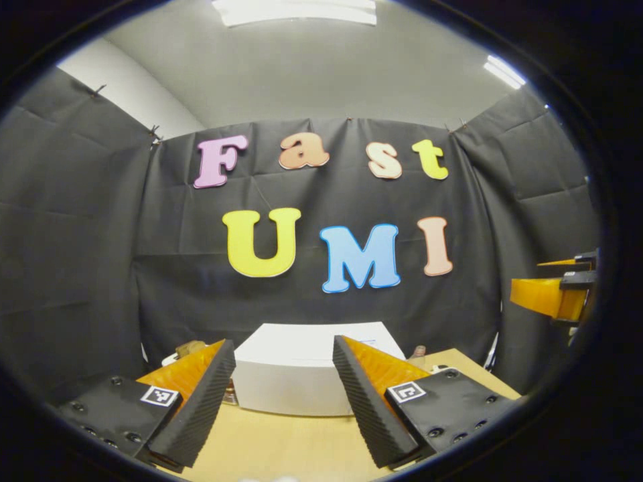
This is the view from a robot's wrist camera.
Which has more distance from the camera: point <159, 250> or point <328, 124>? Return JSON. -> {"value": "point <328, 124>"}
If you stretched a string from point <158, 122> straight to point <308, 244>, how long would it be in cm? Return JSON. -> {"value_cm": 197.7}
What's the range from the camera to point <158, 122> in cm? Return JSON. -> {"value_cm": 127.6}
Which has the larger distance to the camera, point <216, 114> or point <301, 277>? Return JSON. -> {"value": "point <216, 114>"}
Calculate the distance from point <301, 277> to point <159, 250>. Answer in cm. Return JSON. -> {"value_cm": 65.5}
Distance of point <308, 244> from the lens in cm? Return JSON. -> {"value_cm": 88.1}
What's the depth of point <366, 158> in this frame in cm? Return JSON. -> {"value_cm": 100.8}
